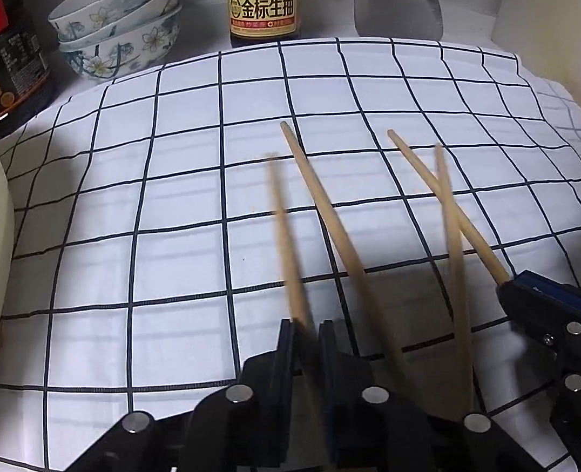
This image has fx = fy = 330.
Question: Is the black-grid white cloth at x=176, y=189 nearer to the camera than the spot at x=431, y=408, or the other way round? Format: JSON
Answer: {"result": "spot at x=431, y=408"}

Question: Please tell me the depth of the spot at x=374, y=31 as seen from the camera. (Unit: millimetres) Format: JSON
Answer: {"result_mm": 252}

Question: Which lies at a shorter distance from the camera: the spot at x=399, y=359 or the spot at x=149, y=416? Format: JSON
Answer: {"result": "spot at x=149, y=416"}

Question: is the spot at x=403, y=30 behind the spot at x=213, y=153 depth-wise
Format: JSON
Answer: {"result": true}

Question: How far does the spot at x=447, y=145 lie from the point of view of this shot (millimetres)? Format: JSON
Answer: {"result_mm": 196}

